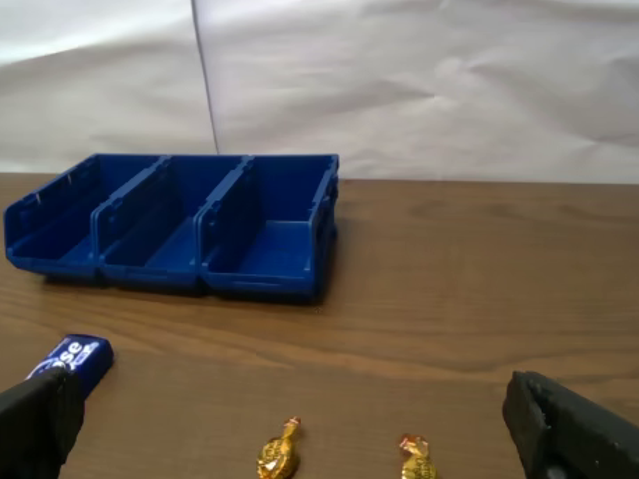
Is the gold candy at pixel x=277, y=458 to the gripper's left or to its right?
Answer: left
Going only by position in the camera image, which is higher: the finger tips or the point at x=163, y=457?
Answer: the finger tips
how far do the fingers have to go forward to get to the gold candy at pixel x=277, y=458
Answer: 3.6 in
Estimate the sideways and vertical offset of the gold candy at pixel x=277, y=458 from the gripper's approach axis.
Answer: 0.5 in to the left and 6.3 in down
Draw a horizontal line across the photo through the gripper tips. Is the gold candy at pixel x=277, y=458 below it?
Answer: yes
